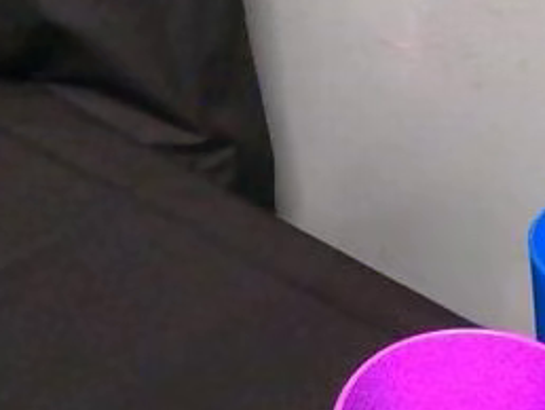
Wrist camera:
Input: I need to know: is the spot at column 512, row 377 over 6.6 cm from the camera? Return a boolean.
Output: True
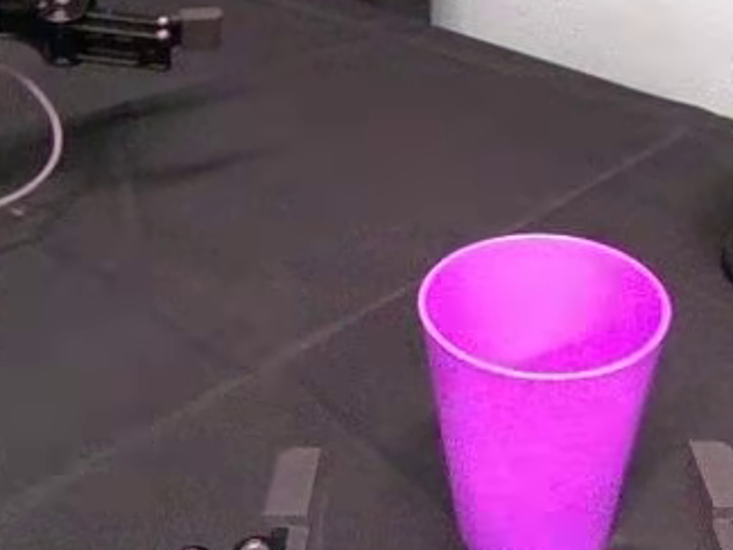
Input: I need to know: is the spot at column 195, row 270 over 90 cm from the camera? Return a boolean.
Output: False
